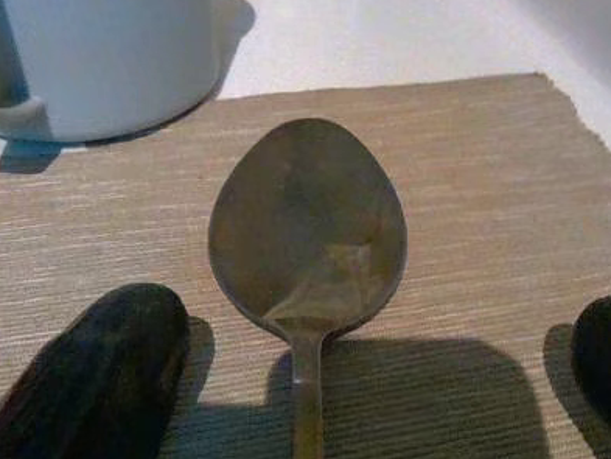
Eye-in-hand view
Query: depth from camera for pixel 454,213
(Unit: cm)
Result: Close to 14.6 centimetres.
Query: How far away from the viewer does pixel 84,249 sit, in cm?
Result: Pixel 84,249 sits about 13.9 centimetres away.
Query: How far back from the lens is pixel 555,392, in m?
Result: I'd say 0.108 metres.
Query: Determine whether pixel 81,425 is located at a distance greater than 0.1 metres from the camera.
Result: no
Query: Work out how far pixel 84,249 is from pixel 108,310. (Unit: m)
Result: Estimated: 0.056 metres.
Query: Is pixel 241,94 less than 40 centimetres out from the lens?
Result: yes
